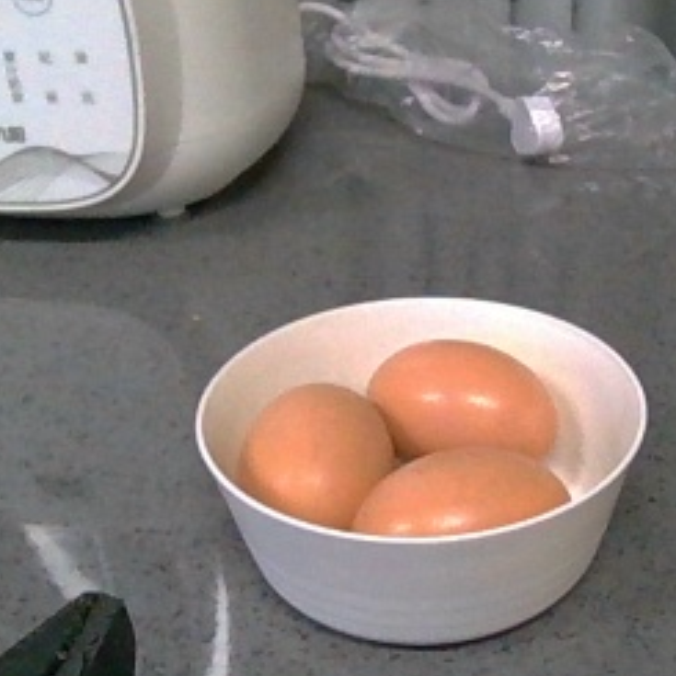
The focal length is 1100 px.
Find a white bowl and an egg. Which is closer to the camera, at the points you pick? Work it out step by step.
White bowl: at (462, 586), depth ≈ 25.6 cm
Egg: at (445, 393), depth ≈ 31.0 cm
Depths: 25.6 < 31.0
Closer: white bowl
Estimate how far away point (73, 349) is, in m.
0.416
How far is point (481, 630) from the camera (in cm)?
27.3
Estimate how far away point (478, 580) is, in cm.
25.6
